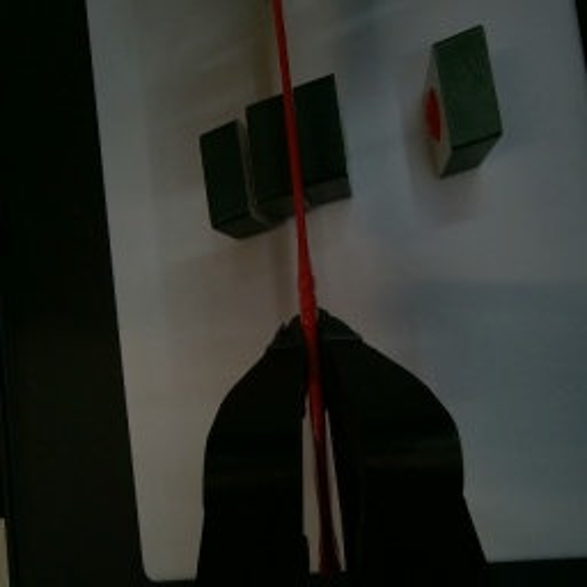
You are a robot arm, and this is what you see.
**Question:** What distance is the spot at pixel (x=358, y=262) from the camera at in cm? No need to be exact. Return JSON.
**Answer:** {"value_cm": 20}

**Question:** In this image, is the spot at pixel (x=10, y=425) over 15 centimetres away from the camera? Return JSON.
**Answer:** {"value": true}

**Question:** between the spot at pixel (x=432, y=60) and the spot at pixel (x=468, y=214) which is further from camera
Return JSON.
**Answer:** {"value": "spot at pixel (x=468, y=214)"}

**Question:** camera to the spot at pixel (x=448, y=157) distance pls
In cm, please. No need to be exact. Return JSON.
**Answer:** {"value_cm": 16}

